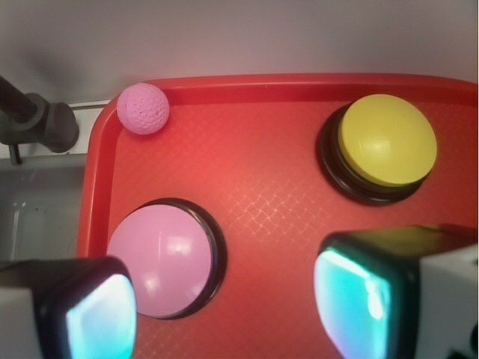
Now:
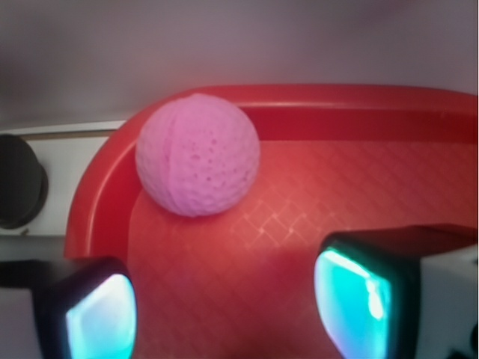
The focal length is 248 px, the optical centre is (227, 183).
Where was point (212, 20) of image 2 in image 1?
[146, 53]
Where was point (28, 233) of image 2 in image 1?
[70, 153]
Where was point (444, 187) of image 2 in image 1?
[273, 125]
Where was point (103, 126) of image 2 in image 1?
[107, 103]
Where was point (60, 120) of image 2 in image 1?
[85, 100]
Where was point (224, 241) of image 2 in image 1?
[158, 150]
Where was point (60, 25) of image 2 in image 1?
[86, 57]
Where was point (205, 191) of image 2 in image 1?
[140, 118]
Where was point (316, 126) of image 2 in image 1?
[204, 97]
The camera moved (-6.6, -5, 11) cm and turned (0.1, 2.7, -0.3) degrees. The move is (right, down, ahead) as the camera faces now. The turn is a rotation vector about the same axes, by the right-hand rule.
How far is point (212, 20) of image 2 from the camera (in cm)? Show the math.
In image 1: (146, 53)
Lens distortion: too large to triangulate
Estimated depth ≈ 7.5 cm
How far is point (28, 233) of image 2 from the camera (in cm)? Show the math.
In image 1: (70, 153)
Lens distortion: too large to triangulate
Estimated depth ≈ 10.7 cm
